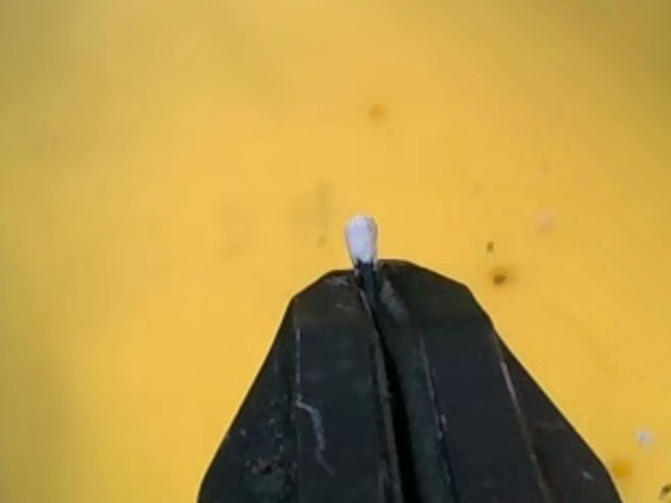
For this image, determine the depth of the spot at x=234, y=70. No need to be exact. Answer: about 236 mm
For this image, determine the depth of the spot at x=533, y=221. No need to be exact. Answer: about 186 mm
For this image, determine the depth of the spot at x=484, y=493. No need to be exact. Answer: about 63 mm
For this image, determine the depth of the spot at x=322, y=87. No need to be exact. Answer: about 223 mm
For this image, determine the depth of the spot at x=439, y=143. No need to be exact. Answer: about 204 mm
For this image, determine the depth of the spot at x=544, y=152. No need to be exact. Answer: about 196 mm
Along the viewing direction, how far away is the spot at x=285, y=240? No need to be exact. Answer: about 197 mm
Distance, the spot at x=533, y=221 to the spot at x=234, y=70? No need to be exact. Answer: about 98 mm
